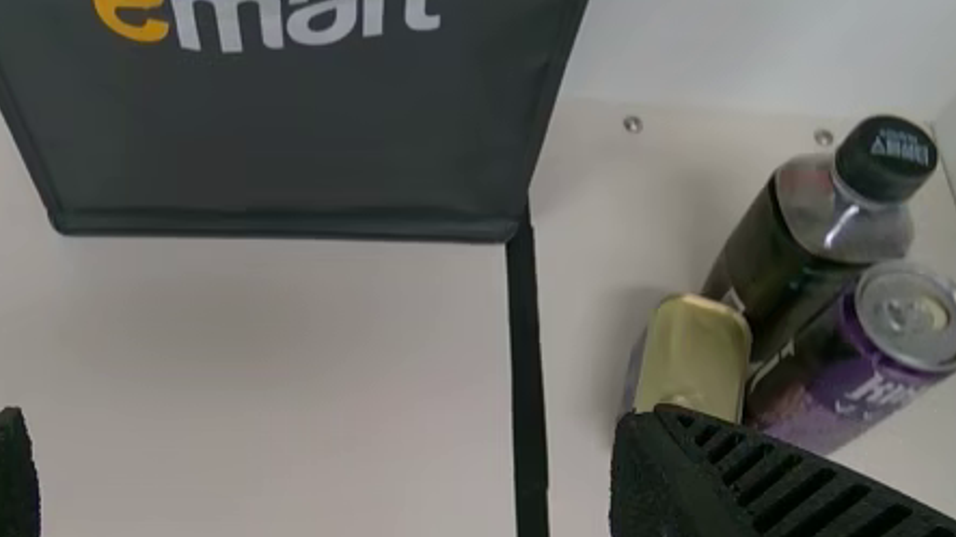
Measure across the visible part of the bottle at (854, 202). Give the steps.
Real span ≈ 13.1 cm
Edge pixels: (721, 301), (932, 145)
Span in the image = √((932 - 721)² + (301 - 145)²) = 262 px
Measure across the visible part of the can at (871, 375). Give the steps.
Real span ≈ 5.5 cm
Edge pixels: (818, 313), (901, 409)
Span in the image = √((901 - 818)² + (409 - 313)²) = 127 px
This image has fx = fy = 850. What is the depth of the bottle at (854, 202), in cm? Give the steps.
Depth = focal length · real span / span in the image = 850 · 13.1 / 262 = 42.5 cm
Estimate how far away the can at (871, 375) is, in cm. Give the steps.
Depth = focal length · real span / span in the image = 850 · 5.5 / 127 = 36.8 cm
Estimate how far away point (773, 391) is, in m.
0.427
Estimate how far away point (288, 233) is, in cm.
53.3
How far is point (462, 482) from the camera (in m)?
0.474
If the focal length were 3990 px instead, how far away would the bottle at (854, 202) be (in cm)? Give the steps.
Depth = focal length · real span / span in the image = 3990 · 13.1 / 262 = 199.5 cm
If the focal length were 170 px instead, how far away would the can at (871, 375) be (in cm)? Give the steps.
Depth = focal length · real span / span in the image = 170 · 5.5 / 127 = 7.4 cm
